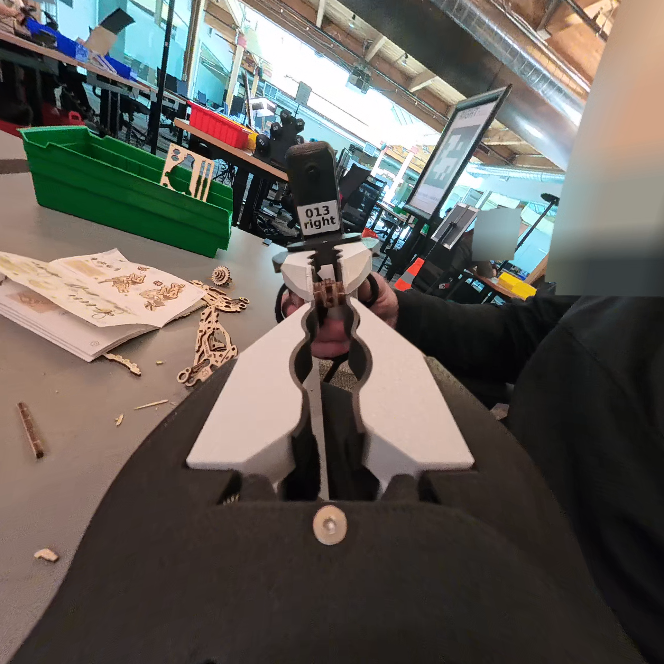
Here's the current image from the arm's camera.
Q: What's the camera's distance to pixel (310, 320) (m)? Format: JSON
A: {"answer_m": 0.119}
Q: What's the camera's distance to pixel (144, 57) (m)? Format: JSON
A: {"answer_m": 4.427}
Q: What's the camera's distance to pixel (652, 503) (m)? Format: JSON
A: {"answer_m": 0.184}
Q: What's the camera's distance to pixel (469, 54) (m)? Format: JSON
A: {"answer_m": 3.339}
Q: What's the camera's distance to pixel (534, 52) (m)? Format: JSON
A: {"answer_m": 2.995}
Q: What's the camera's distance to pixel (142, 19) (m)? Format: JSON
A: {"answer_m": 4.318}
